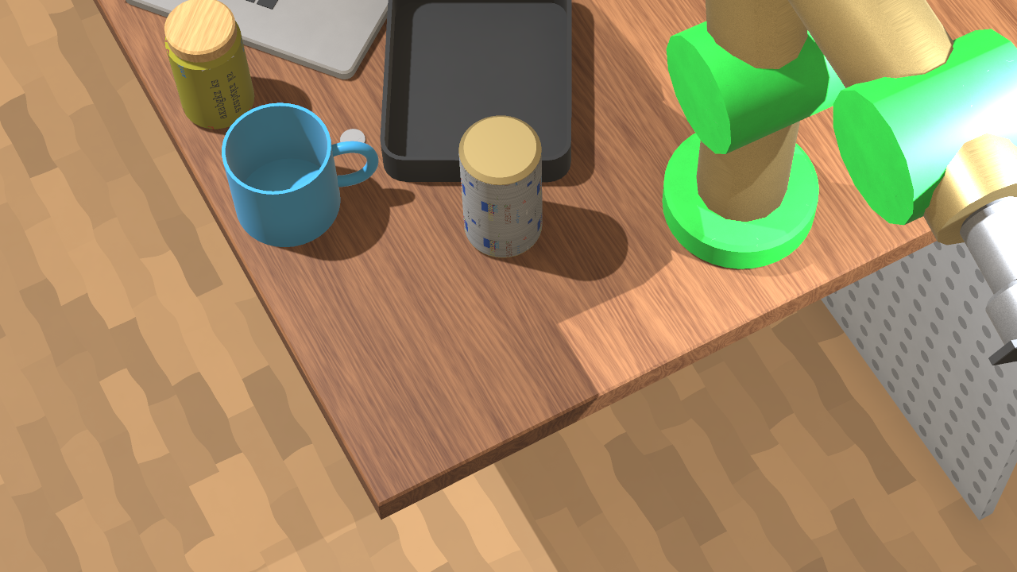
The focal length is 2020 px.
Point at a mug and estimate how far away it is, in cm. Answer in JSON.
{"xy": [286, 162], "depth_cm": 174.4}
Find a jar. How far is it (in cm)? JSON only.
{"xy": [208, 63], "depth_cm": 168.4}
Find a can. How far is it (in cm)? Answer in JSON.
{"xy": [501, 186], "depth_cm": 159.6}
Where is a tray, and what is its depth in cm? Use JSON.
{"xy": [473, 80], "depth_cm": 178.4}
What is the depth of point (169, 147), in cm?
280.5
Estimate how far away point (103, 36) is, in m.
2.902
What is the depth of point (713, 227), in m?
1.667
